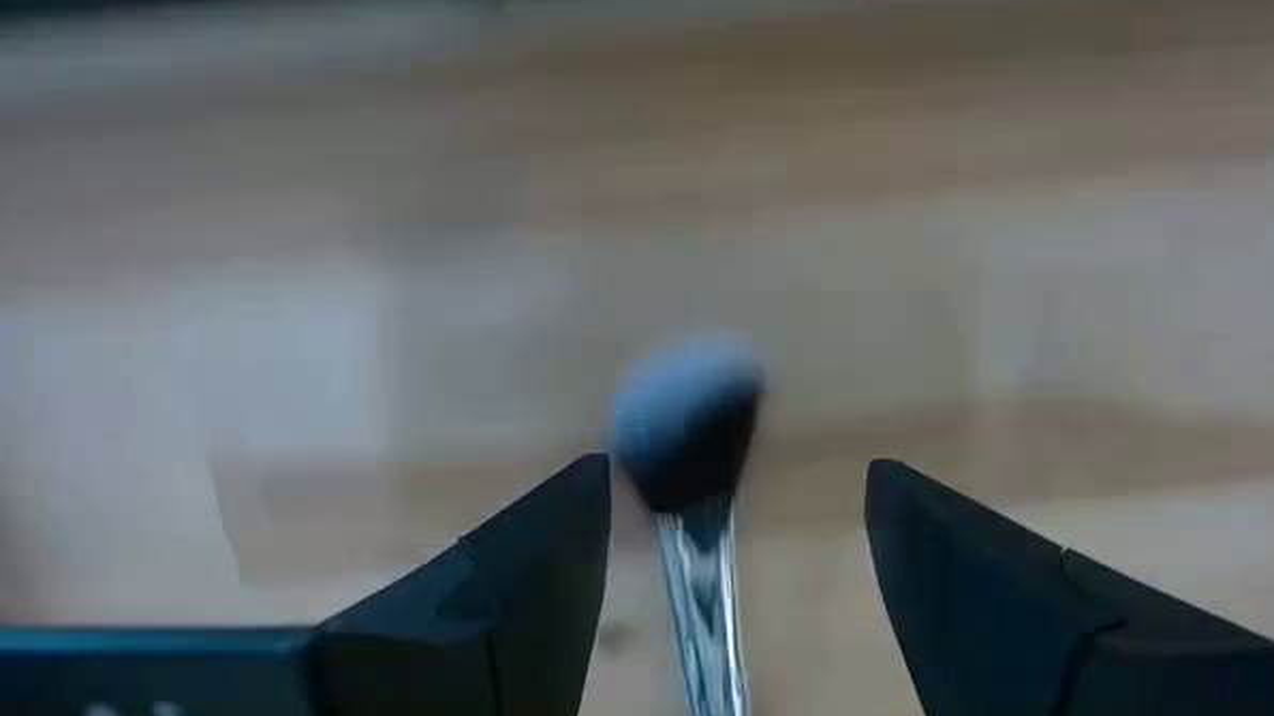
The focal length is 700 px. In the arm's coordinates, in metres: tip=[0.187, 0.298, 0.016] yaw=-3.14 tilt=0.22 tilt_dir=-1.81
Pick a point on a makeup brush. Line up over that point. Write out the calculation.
Makeup brush: pixel (689, 445)
Spot straight below the gripper: (744, 477)
Error right in the picture ≈ -0.009 m
Error up in the picture ≈ 0.006 m
Picture right, in the arm's axes = (cos(yaw), sin(yaw)) = (cos(-3.14), sin(-3.14)) = (-1.000, -0.002)
Picture up, in the arm's axes = (-sin(yaw), cos(yaw)) = (0.002, -1.000)
Move = error right × picture right + error up × picture up = -0.009 × (-1.000, -0.002) + 0.006 × (0.002, -1.000) = (0.009, -0.006) m
New position = tip + move = (0.187, 0.298) + (0.009, -0.006) = (0.196, 0.292) m
Distance to move = √(0.009² + (-0.006)²) = 0.011 m
Lined up to begin with (within 0.02 m)? 0.011 < 0.02, so yes
